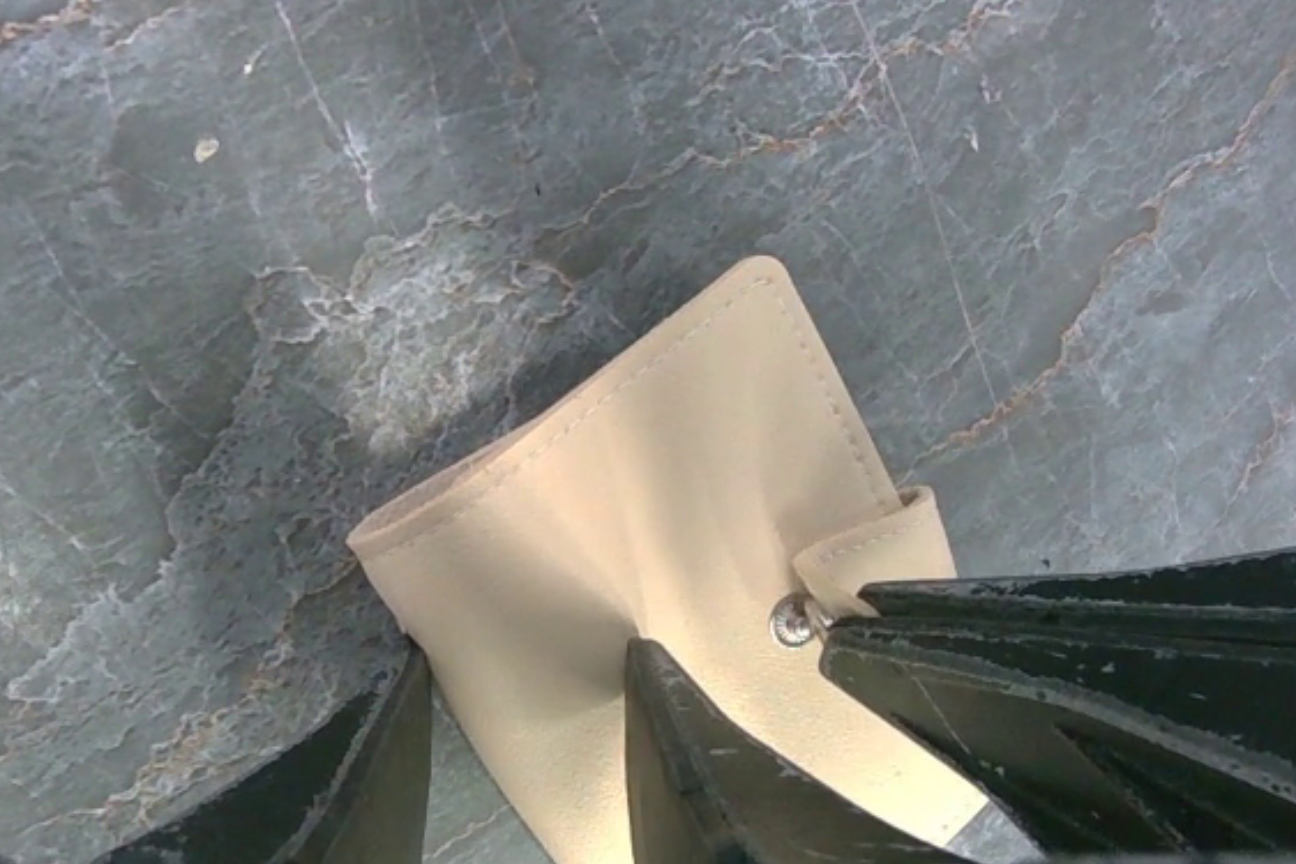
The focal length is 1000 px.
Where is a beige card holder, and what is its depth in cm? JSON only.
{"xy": [688, 498], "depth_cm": 14.7}
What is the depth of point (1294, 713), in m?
0.089
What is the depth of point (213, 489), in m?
0.137
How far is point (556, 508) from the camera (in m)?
0.140
